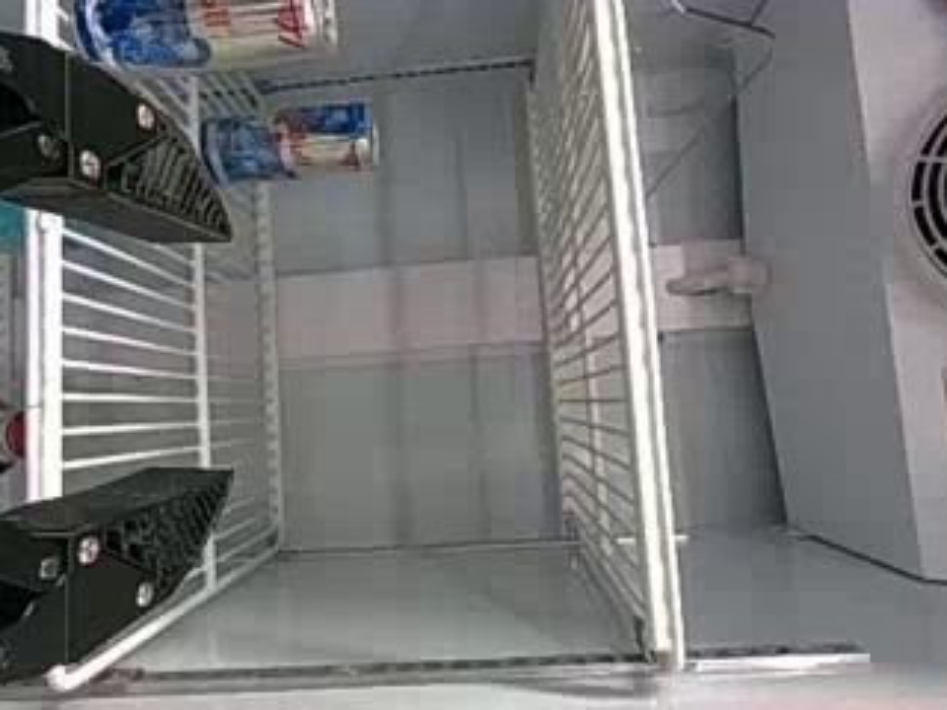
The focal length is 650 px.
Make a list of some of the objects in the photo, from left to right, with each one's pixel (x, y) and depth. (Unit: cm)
- blue beverage can: [297, 143]; 48.7 cm
- white wire shelf: [619, 57]; 29.8 cm

